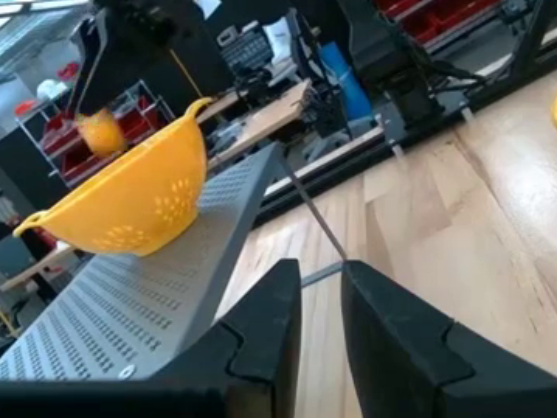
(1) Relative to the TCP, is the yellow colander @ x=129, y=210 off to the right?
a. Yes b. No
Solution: b. No
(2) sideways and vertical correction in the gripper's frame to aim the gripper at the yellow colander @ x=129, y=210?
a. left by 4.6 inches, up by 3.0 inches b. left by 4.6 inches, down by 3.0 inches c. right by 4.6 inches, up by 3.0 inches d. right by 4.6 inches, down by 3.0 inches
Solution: b. left by 4.6 inches, down by 3.0 inches
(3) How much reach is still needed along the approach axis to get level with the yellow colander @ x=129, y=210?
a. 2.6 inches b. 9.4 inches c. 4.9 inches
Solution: b. 9.4 inches
